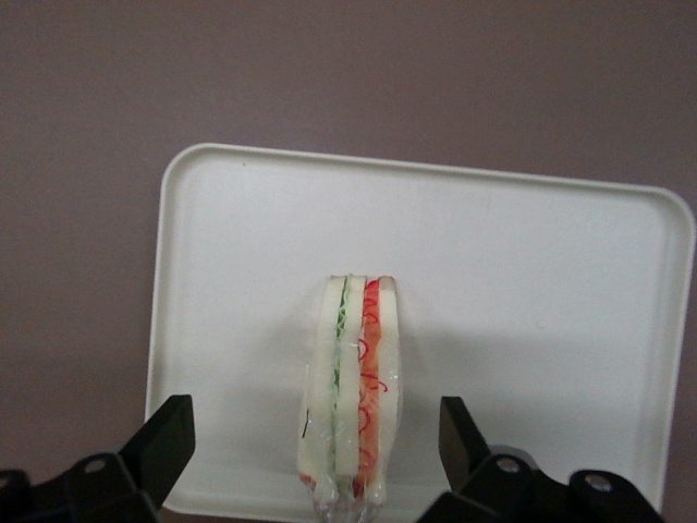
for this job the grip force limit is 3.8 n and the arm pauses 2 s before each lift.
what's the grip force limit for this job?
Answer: the grip force limit is 3.8 n.
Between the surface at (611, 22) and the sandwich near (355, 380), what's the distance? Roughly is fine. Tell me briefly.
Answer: Roughly 0.31 m.
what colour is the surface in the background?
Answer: it's a dull greyish brown.
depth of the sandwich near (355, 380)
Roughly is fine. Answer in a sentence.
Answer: It's 0.25 m away.
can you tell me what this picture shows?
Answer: a sandwich in clear plastic wrap sits on a whitish tray, with two black gripper fingers at the bottom of the view.
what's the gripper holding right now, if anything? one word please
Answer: nothing
